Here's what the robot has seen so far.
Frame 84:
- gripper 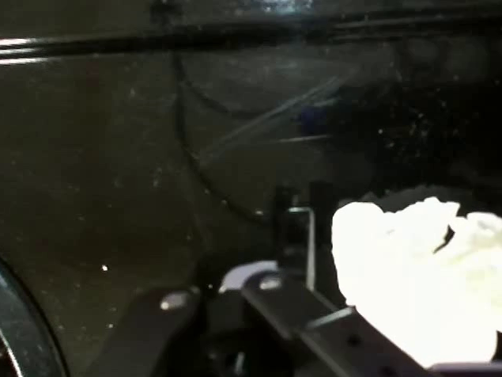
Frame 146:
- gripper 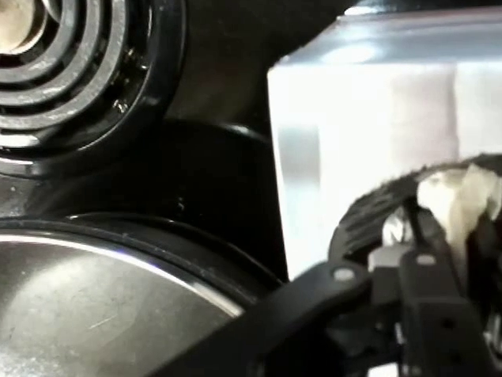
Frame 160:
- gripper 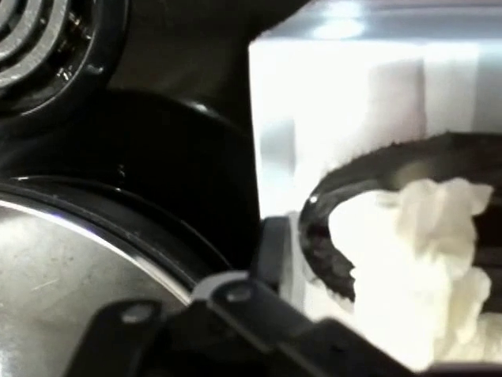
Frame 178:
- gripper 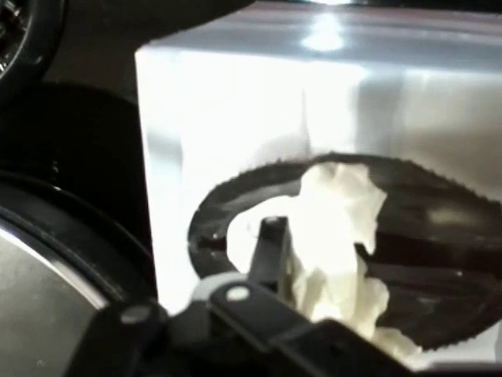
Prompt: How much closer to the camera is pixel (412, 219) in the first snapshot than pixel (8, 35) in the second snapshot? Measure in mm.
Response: 109 millimetres

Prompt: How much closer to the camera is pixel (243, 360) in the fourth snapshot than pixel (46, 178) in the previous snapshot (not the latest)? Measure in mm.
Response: 245 millimetres

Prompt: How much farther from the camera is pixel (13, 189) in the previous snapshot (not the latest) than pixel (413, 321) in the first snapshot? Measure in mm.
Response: 80 millimetres

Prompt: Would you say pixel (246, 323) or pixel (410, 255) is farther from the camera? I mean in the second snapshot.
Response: pixel (410, 255)

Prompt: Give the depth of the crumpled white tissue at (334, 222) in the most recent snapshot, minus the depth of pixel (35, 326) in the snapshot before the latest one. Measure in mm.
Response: -226 millimetres

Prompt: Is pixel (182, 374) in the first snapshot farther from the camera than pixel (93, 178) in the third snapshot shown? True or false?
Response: false

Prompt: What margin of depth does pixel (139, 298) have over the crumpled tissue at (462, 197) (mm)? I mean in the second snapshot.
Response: 183 millimetres

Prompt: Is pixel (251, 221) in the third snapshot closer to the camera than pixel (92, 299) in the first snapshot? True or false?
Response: false

